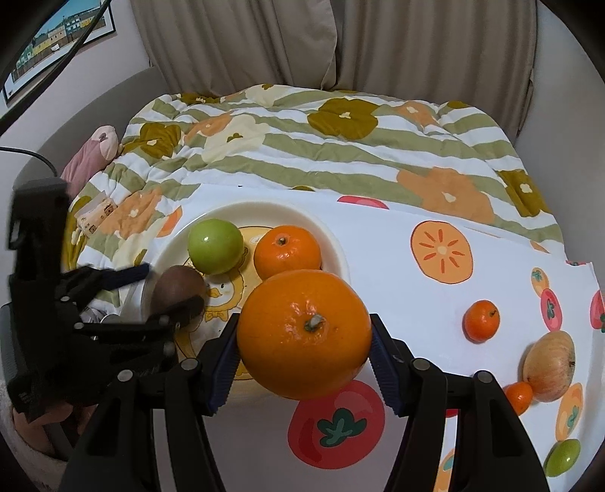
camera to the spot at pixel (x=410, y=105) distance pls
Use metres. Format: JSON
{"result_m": 0.755}
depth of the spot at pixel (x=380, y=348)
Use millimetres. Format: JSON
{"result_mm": 85}
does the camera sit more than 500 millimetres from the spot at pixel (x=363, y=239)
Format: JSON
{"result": false}
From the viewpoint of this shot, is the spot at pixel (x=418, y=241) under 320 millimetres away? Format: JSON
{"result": true}
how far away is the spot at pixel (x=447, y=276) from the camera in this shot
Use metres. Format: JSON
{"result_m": 0.207}
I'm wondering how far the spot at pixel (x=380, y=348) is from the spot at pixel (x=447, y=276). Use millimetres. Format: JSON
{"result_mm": 172}
